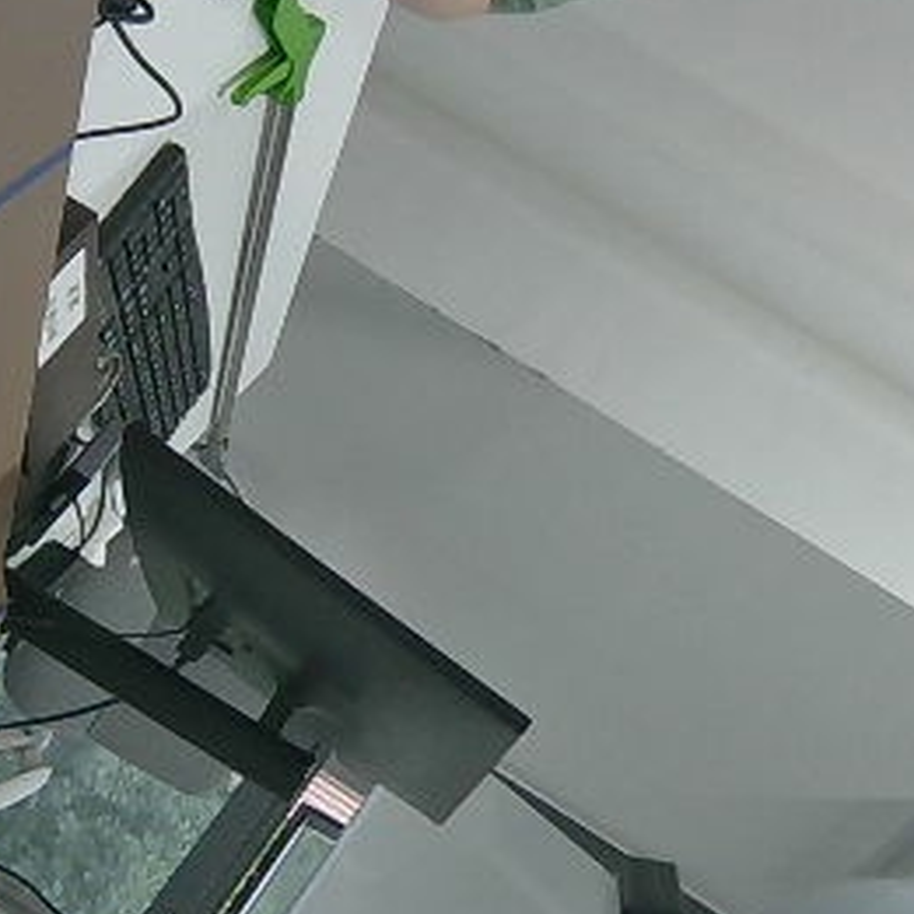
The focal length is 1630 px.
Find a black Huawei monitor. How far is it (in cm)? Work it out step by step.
Position in the image: (355, 684)
Edge pixels: (126, 516), (478, 781)
Size in the image = √((478 - 126)² + (781 - 516)²) = 441 px
True size ≈ 31.5 cm
Distance from the camera = focal length · true size / size in the image = 1630 · 31.5 / 441 = 116.4 cm
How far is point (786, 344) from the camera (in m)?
2.591
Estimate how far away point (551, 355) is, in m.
2.446
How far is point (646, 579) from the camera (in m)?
2.577
